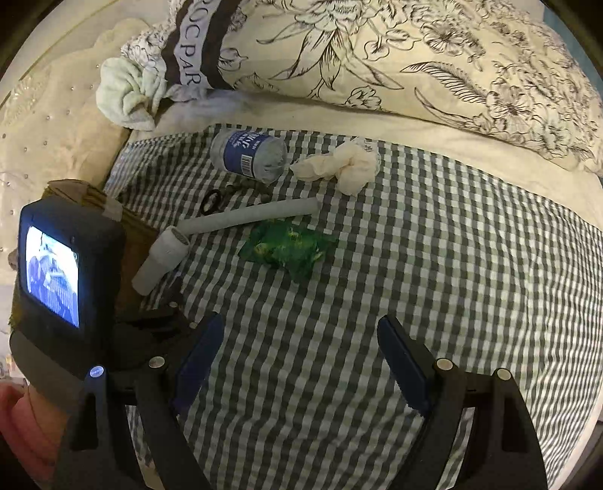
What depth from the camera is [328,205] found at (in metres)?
0.262

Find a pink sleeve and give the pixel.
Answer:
(22,426)

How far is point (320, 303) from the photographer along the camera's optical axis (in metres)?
0.228

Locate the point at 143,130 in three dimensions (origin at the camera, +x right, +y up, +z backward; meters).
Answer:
(-0.391, 0.301, -0.413)

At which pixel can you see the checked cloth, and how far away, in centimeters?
[377, 302], 21.8 centimeters

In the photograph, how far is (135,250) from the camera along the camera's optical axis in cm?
26.3

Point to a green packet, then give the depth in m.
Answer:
(288, 250), 0.230 m

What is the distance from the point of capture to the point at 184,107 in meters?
0.420

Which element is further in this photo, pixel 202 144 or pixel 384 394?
pixel 202 144

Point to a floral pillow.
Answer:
(414, 56)

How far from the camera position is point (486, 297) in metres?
0.193

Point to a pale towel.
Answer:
[128,94]

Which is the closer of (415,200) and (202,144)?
(415,200)

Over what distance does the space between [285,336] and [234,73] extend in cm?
36.7

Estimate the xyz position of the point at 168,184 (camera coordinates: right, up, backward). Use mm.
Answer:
(-217, 112, -323)

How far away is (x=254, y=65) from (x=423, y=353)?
1.211 ft

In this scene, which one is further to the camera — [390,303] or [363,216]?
[363,216]

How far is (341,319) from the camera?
218 mm

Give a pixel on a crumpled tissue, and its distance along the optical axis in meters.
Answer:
(339, 166), 0.243 meters

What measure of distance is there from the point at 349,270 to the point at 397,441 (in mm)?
194

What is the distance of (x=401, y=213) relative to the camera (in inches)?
9.53

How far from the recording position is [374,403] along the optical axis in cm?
18.3

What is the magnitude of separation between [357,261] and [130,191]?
1.295ft
